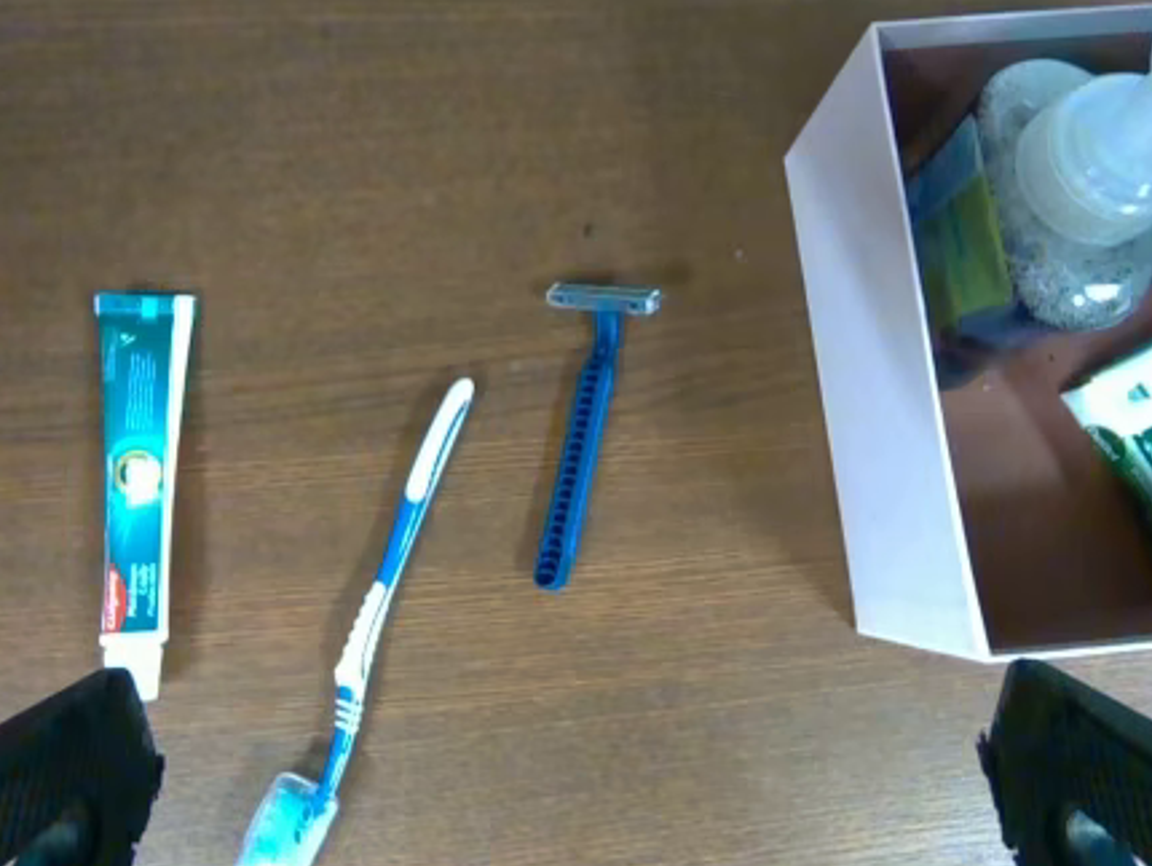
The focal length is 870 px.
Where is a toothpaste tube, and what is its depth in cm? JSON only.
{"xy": [143, 317], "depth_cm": 31.9}
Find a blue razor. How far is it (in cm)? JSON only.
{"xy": [609, 298], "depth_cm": 32.7}
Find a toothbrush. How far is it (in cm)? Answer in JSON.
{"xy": [298, 805], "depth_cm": 29.0}
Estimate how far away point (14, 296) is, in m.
0.33
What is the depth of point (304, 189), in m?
0.34
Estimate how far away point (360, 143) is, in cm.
34.6
